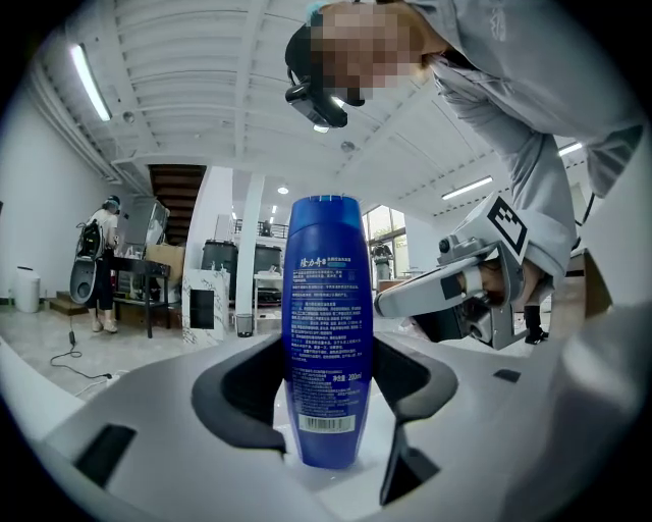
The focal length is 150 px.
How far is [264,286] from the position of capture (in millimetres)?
2093

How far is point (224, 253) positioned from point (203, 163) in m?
1.609

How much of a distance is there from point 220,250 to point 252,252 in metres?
0.565

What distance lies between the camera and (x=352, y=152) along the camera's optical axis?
2.253 m

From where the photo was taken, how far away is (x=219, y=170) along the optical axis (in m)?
2.404

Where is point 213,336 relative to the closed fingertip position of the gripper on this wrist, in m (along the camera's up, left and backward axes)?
(-0.742, 1.181, -1.188)

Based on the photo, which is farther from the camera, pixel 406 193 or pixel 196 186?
pixel 406 193

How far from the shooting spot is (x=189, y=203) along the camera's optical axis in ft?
8.022

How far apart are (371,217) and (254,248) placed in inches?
266.91

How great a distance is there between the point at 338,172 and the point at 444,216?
3877 millimetres

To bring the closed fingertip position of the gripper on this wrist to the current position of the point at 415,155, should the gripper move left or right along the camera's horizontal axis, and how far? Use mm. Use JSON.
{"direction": "right", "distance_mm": 1548}

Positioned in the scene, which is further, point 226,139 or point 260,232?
point 260,232

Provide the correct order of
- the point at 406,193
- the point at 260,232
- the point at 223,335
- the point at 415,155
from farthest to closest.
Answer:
the point at 260,232, the point at 406,193, the point at 415,155, the point at 223,335

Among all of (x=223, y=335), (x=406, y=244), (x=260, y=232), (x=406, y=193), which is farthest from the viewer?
(x=260, y=232)

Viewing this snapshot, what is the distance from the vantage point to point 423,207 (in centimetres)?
399.3

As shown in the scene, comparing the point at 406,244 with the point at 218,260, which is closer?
the point at 218,260

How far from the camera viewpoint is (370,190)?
323.0 centimetres

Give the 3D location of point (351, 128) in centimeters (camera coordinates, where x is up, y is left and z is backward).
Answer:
(189.7, -37.4, -179.3)

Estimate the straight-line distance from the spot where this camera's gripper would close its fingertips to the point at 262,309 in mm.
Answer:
2243

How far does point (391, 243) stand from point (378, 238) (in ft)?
2.476

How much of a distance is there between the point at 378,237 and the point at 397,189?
12.948 ft

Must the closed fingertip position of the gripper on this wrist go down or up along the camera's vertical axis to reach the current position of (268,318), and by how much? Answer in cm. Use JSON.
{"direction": "down", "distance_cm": 67.7}

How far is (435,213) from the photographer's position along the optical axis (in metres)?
4.288

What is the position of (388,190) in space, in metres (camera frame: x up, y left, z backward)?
(1.675, -1.480, -3.299)

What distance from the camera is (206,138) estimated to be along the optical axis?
1.642m

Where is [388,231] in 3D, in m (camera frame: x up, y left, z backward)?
(1.308, -2.825, -6.581)

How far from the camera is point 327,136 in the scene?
1.936m
